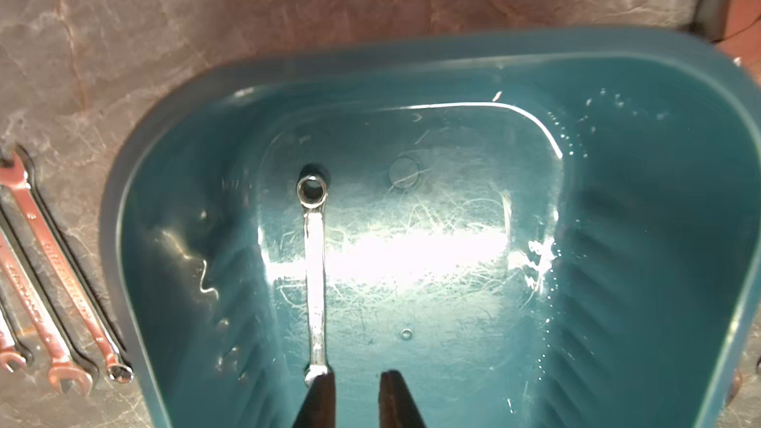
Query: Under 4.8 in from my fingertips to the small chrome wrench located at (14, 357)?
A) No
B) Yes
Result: A
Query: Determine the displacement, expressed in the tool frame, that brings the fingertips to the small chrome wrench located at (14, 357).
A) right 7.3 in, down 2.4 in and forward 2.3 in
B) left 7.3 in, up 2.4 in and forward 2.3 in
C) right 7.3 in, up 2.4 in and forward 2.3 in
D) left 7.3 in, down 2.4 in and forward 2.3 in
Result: D
